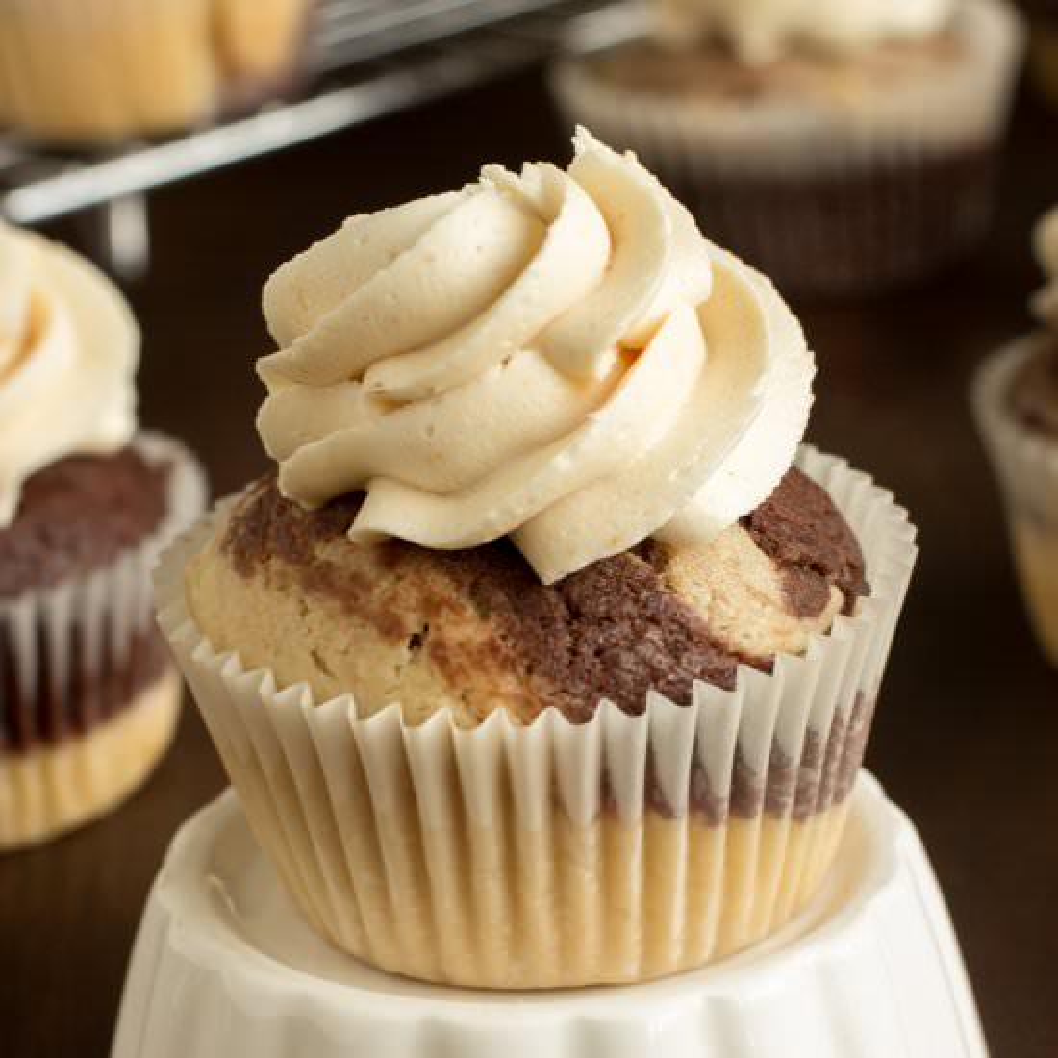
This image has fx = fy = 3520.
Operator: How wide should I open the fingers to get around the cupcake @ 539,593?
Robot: Around 2.7 in across.
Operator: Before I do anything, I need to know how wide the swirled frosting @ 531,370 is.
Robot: Approximately 1.9 in.
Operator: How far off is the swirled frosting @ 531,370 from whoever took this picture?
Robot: 12.4 in.
